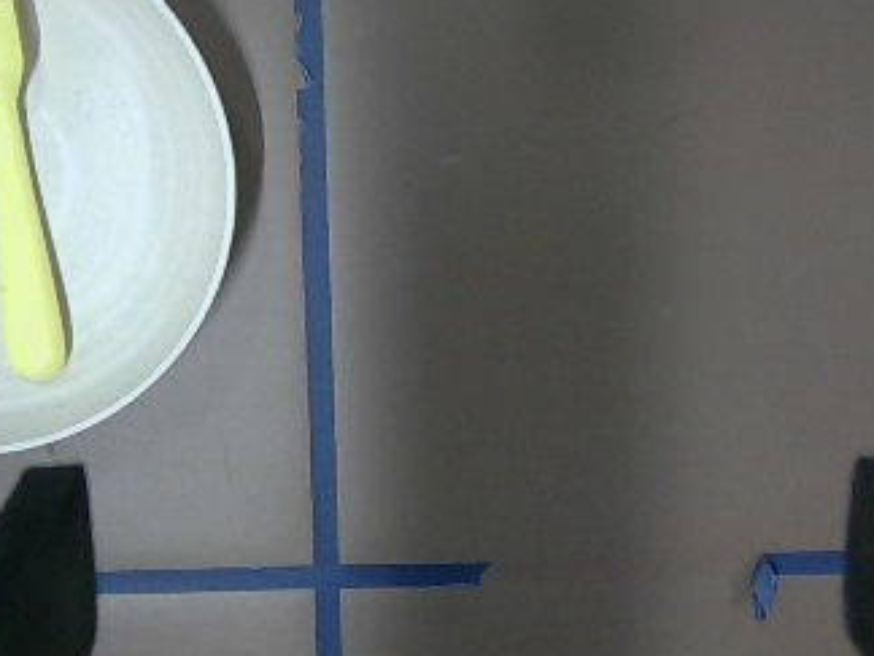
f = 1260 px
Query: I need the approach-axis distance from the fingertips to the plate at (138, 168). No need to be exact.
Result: Approximately 30 centimetres.
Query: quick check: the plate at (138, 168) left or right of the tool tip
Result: Left.
